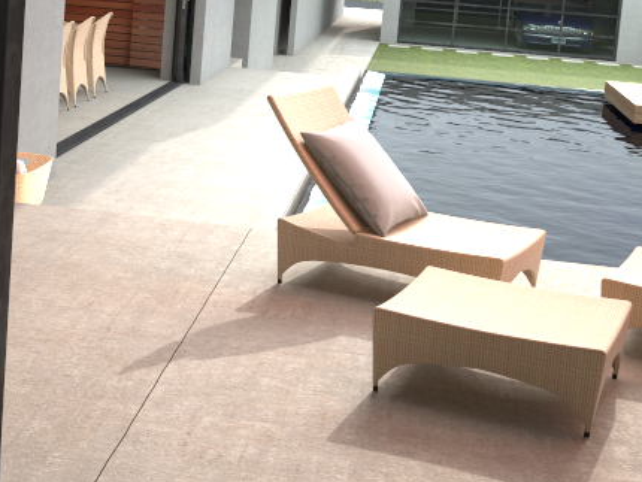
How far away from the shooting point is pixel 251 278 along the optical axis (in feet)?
19.5

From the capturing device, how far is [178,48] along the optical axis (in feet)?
49.2

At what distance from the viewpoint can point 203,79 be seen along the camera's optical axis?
50.2ft

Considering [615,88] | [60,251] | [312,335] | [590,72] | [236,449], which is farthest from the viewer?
[590,72]

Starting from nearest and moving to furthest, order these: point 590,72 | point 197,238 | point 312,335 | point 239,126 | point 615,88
point 312,335 < point 197,238 < point 239,126 < point 615,88 < point 590,72

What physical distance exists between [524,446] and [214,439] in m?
0.98

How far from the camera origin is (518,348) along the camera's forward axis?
446 cm

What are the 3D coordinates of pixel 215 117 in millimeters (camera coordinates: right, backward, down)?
(-1018, -12715, -1198)

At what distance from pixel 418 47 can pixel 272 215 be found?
77.2ft

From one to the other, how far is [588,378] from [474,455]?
49 centimetres

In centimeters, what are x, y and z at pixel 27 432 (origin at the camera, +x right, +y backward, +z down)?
(-88, -400, 57)

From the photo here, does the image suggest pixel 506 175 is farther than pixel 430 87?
No

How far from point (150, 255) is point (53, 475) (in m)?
2.50

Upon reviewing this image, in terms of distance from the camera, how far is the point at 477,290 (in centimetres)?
503

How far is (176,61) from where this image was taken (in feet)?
49.3

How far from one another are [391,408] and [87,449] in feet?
3.61

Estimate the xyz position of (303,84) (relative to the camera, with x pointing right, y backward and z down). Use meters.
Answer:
(-0.21, -16.03, -1.91)

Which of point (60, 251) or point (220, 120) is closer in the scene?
point (60, 251)

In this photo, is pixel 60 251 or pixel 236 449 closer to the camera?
pixel 236 449

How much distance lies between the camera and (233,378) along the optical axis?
4.65m

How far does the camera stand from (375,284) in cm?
605

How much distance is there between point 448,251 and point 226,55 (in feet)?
38.5

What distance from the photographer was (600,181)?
11108 millimetres
